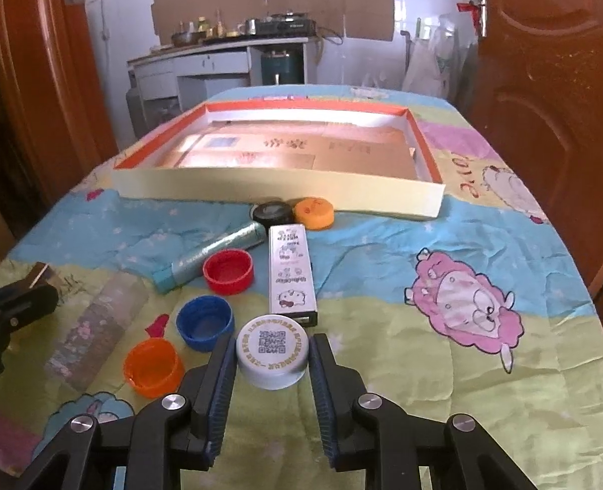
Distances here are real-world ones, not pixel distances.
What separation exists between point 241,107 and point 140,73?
72.52 inches

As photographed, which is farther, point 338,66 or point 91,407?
point 338,66

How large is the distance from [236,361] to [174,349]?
0.140ft

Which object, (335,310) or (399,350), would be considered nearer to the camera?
(399,350)

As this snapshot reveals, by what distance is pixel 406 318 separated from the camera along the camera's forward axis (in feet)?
0.53

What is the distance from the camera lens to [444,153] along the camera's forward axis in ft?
1.14

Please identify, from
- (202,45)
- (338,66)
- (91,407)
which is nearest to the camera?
(91,407)

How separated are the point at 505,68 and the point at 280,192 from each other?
2.938ft

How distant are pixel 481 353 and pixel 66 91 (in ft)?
1.57

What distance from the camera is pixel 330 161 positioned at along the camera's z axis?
304 mm

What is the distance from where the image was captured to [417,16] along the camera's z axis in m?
1.58

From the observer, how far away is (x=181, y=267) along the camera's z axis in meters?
0.18

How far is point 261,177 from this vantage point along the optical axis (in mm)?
238

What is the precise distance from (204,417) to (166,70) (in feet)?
6.94

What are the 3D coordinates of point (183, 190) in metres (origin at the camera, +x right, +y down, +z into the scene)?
(-0.104, -0.050, 0.258)

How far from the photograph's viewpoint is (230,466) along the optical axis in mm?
102

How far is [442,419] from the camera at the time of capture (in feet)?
0.38

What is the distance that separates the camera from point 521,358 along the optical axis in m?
0.14

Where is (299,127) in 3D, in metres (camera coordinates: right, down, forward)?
(0.000, -0.154, 0.388)

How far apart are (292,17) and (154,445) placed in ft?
6.25

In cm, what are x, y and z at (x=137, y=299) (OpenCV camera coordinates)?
(-10.0, 3.3, 16.9)

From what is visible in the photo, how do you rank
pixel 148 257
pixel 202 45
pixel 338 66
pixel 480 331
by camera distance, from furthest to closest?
1. pixel 338 66
2. pixel 202 45
3. pixel 148 257
4. pixel 480 331

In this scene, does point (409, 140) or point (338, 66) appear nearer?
point (409, 140)
